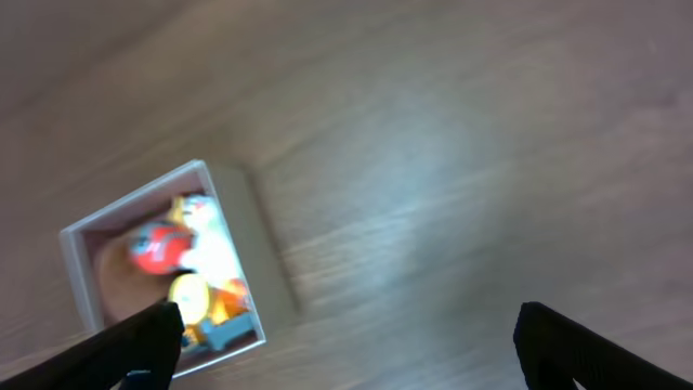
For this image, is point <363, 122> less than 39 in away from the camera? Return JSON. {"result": true}
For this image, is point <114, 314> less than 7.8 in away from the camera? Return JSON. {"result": false}
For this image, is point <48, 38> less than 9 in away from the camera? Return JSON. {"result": false}
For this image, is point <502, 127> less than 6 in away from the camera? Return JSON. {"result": false}
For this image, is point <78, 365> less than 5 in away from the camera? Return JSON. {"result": true}
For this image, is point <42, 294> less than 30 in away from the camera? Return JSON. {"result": true}
